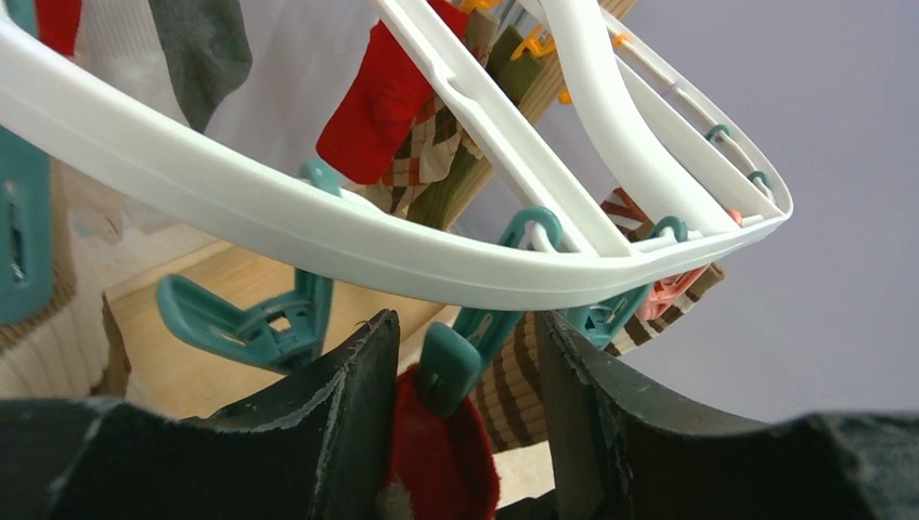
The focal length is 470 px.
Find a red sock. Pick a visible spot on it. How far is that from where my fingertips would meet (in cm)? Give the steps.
Where the fingertips would meet: pixel (467, 321), depth ~ 14.9 cm
Red sock: pixel (369, 127), depth ~ 47.4 cm
Forward = object depth - fingertip depth = 47.4 - 14.9 = 32.5 cm
Right of the fingertips ~ -10.0 cm
Down from the fingertips ~ -15.4 cm
Total distance = sqrt(forward**2 + right**2 + down**2) = sqrt(32.5**2 + (-10.0)**2 + (-15.4)**2) = 37.3 cm
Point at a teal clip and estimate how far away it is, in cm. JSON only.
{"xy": [461, 349], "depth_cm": 11.7}
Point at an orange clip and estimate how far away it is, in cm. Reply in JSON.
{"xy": [531, 42], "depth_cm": 42.3}
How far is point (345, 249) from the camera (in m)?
0.08
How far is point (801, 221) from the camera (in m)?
0.50
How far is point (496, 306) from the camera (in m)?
0.10
